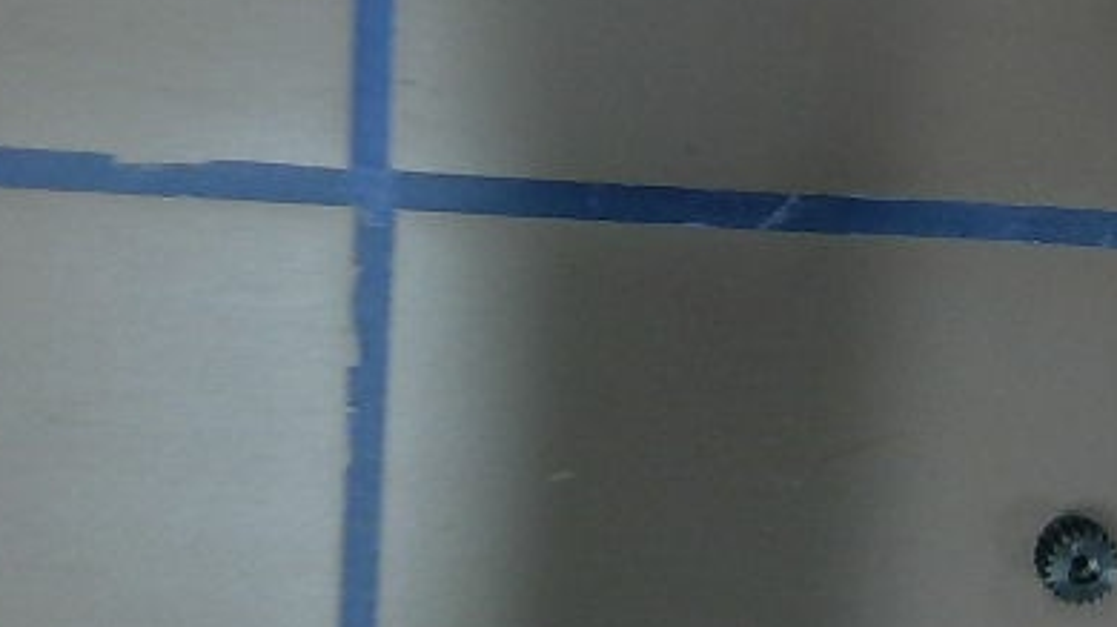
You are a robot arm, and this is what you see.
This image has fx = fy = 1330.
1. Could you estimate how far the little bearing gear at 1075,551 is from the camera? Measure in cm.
36.2 centimetres
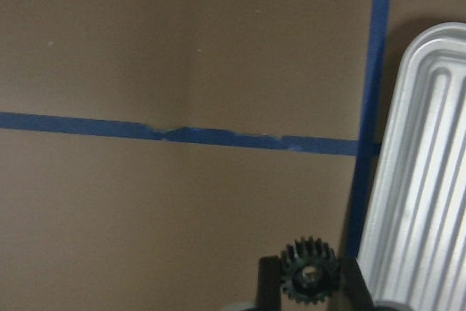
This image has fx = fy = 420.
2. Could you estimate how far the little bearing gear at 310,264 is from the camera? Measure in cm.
14.4 centimetres
